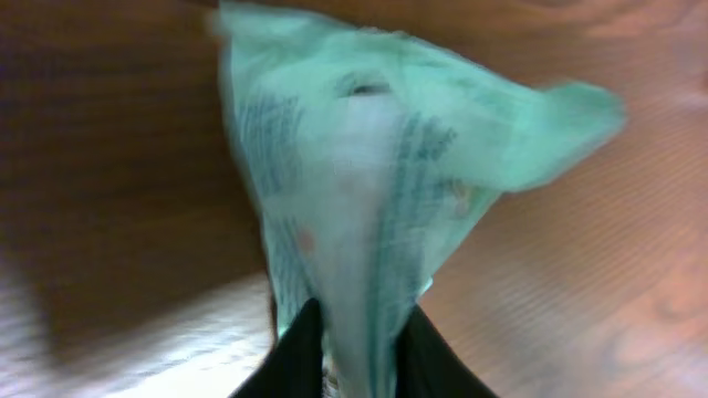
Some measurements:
Q: How much extra depth does the spot at pixel (555, 88) have over the spot at pixel (41, 43)?
A: 9.3 centimeters
B: 5.3 centimeters
A: A
Q: How much extra depth does the spot at pixel (616, 281) have over the spot at pixel (186, 281)?
A: 12.4 centimeters
B: 18.8 centimeters
C: 5.4 centimeters
D: 8.2 centimeters
A: A
Q: How much extra depth does the spot at pixel (700, 229) have over the spot at pixel (431, 79)?
A: 48.3 centimeters
B: 27.2 centimeters
C: 15.3 centimeters
A: C
Q: Looking at this photo, what's the depth of the spot at pixel (480, 91)?
A: 9.0 centimeters
B: 22.6 centimeters
C: 14.2 centimeters
D: 5.6 centimeters
A: C
Q: distance from the spot at pixel (186, 281) to the spot at pixel (700, 229)?
A: 61.9 centimeters
B: 37.1 centimeters
A: B
